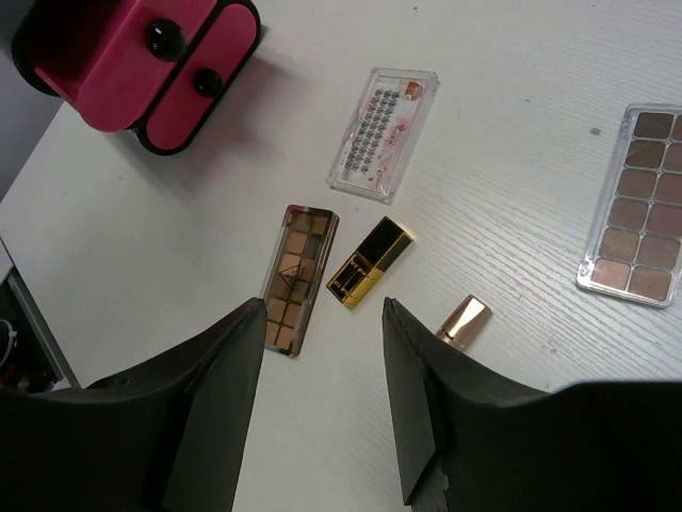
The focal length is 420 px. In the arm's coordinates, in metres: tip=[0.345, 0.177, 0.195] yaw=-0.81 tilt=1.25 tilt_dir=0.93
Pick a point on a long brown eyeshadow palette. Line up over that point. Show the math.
Long brown eyeshadow palette: at (309, 228)
Going straight down, the gripper lands at: (442, 356)
Offset right in the picture ≈ -0.110 m
Offset up in the picture ≈ 0.117 m
Picture right, in the arm's axes = (cos(yaw), sin(yaw)) = (cos(-0.81), sin(-0.81)) = (0.689, -0.724)
Picture up, in the arm's axes = (-sin(yaw), cos(yaw)) = (0.724, 0.689)
Move = offset right · picture right + offset up · picture up = -0.110 · (0.689, -0.724) + 0.117 · (0.724, 0.689) = (0.009, 0.160) m
New position = tip + move = (0.345, 0.177) + (0.009, 0.160) = (0.354, 0.337) m
Distance to move = √(0.009² + 0.160²) = 0.160 m
Lined up to begin with (within 0.02 m)? 0.160 ≥ 0.02, so no
